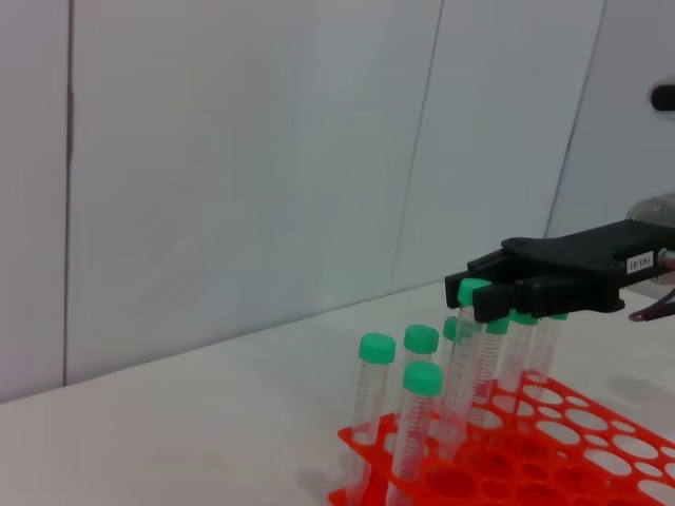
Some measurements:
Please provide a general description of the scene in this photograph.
A black robotic gripper reaches in from the right and holds a clear tube with a green cap above a red rack. Several similar capped tubes stand in the rack, while many of its round holes are empty. The rack rests on a pale surface in front of plain, light-coloured wall panels.
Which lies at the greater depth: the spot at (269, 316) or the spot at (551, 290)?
The spot at (269, 316).
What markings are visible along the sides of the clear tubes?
The clear tubes bear fine horizontal lines along their sides.
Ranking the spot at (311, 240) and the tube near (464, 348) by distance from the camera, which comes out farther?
The spot at (311, 240).
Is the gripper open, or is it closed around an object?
Closed around a tube
